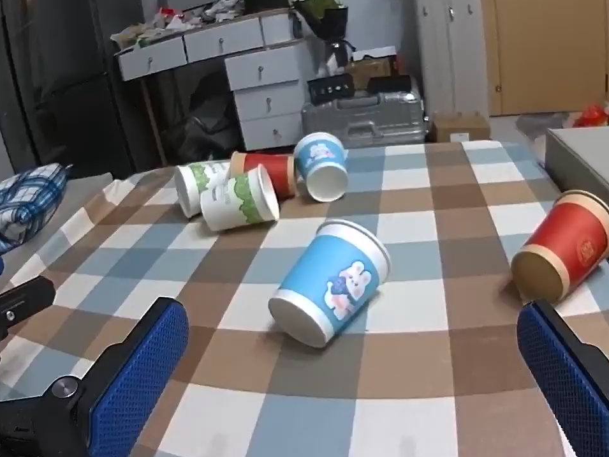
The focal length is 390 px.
Side to side, the width of the blue cup located at <345, 263> is about 6.1 cm.
The distance of the plaid cloth located at <412, 445> from the red cup located at <579, 232> is about 20.1 cm.
From one end to the other, the blue cup located at <345, 263> is roughly 10.0 cm.
